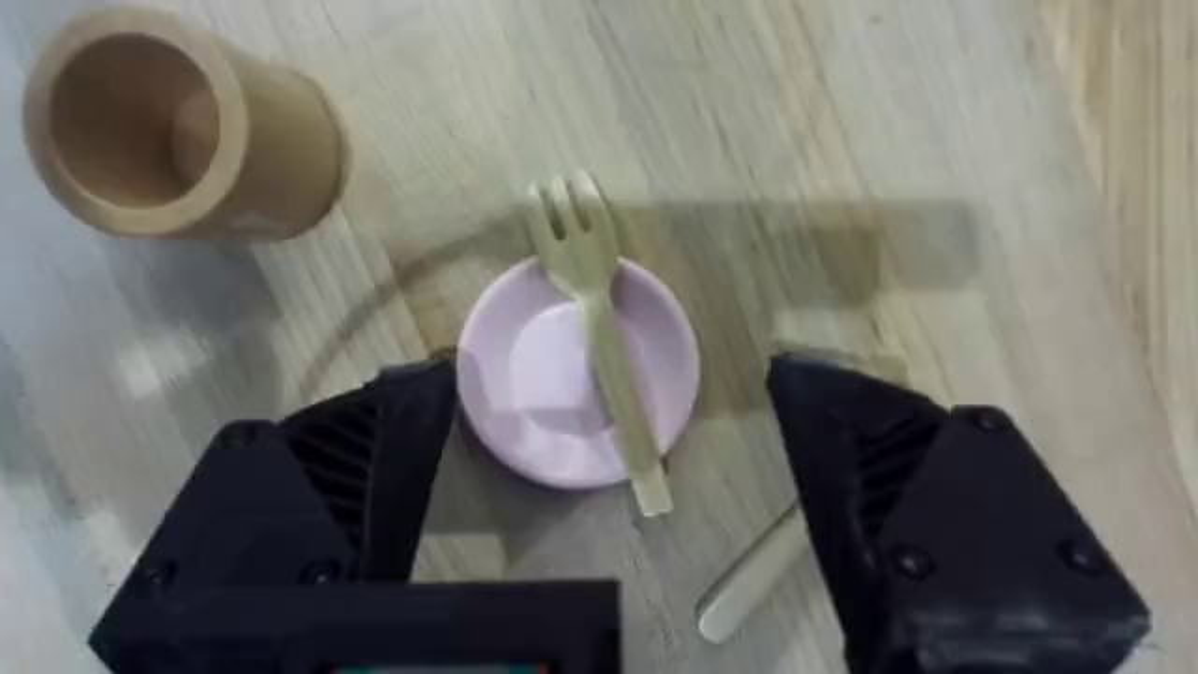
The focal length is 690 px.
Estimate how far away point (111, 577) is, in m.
0.246
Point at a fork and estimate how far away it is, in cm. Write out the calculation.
Location: (571, 227)
Opposite edges: (555, 178), (666, 512)
Size in the image = √((666 − 555)² + (512 − 178)²) = 352 px
Physical size ≈ 11.2 cm
Depth = focal length × physical size / size in the image = 690 × 11.2 / 352 = 22.0 cm
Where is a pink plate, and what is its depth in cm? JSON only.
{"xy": [526, 384], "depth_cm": 23.0}
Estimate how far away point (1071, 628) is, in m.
0.112
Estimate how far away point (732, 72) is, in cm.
22.5
